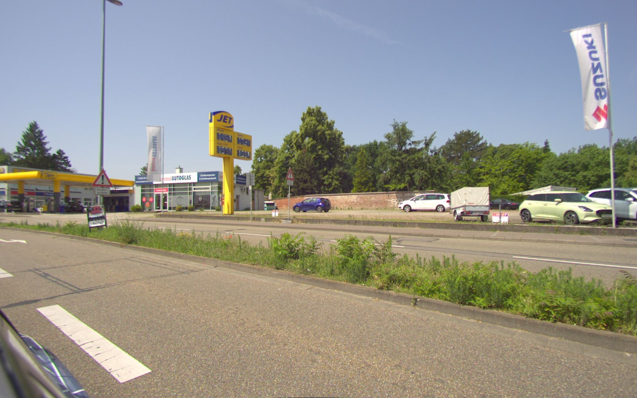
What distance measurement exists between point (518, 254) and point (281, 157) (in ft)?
215

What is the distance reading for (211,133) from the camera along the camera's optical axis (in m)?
25.3

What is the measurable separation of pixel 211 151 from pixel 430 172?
27.1 m

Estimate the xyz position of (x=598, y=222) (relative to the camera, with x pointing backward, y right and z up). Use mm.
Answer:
(-13193, 11370, -945)

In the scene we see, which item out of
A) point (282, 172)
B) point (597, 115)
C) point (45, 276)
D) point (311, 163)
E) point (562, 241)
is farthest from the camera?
point (282, 172)

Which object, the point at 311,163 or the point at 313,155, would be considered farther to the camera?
the point at 313,155

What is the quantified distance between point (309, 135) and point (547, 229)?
167ft

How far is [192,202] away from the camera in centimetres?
4029

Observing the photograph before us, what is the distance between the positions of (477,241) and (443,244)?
186 centimetres

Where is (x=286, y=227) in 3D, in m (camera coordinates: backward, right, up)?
(-18.25, -1.48, -1.60)

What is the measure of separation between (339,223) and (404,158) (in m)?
24.2

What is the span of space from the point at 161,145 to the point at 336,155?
43947mm

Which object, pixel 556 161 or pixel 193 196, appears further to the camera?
pixel 556 161

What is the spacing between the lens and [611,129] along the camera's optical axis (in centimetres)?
1271

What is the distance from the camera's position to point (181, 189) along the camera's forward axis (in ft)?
136

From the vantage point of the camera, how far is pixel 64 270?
745 centimetres

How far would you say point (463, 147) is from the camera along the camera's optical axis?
262 ft

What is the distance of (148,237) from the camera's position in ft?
38.2

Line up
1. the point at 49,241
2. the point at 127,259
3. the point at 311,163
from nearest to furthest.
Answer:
the point at 127,259 → the point at 49,241 → the point at 311,163

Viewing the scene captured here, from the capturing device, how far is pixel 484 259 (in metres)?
7.99

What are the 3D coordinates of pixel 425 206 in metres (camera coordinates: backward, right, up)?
(-30.21, 10.21, -0.80)

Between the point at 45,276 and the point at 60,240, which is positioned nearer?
the point at 45,276

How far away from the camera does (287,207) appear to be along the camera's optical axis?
55701mm
